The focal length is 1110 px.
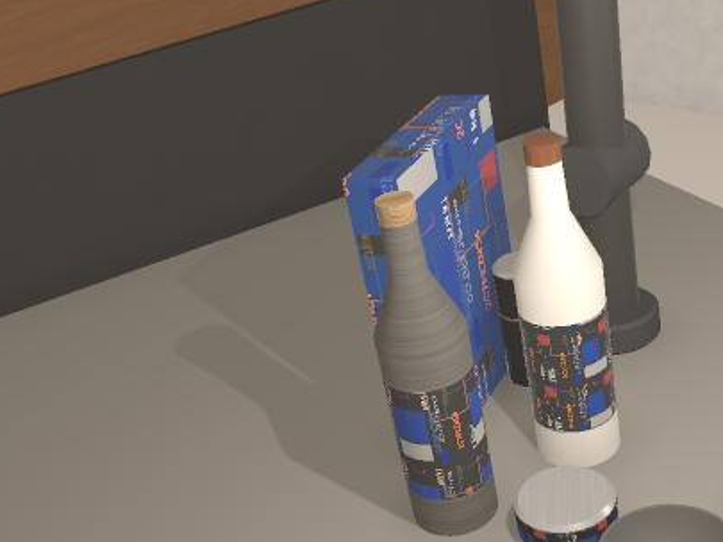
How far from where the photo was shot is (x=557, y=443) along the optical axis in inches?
38.67

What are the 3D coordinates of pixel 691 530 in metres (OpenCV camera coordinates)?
(0.260, 0.204, 0.855)

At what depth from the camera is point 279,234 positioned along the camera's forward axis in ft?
5.202

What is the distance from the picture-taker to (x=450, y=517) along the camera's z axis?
0.931m

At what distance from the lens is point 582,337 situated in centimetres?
92.7

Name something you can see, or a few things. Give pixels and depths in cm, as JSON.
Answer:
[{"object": "can", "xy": [565, 510], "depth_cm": 88.7}, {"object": "bottle", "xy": [563, 320], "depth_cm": 91.8}]

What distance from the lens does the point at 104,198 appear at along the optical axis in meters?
1.522

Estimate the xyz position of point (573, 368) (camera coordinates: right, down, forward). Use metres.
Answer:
(0.181, 0.083, 0.939)

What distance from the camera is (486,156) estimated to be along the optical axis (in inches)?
42.22

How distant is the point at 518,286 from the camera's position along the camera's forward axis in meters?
0.931

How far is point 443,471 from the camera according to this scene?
2.982 feet
